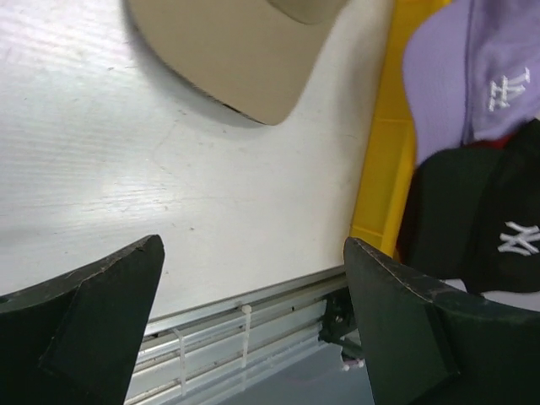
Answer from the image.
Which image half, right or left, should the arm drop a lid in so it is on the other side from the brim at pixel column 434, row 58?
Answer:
Left.
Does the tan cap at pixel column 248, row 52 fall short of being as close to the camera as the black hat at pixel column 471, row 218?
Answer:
No.
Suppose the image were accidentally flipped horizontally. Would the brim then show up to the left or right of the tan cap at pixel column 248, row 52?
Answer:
Left.
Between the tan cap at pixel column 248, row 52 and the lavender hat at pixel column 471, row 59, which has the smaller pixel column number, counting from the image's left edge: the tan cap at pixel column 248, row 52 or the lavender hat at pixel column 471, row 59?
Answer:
The tan cap.
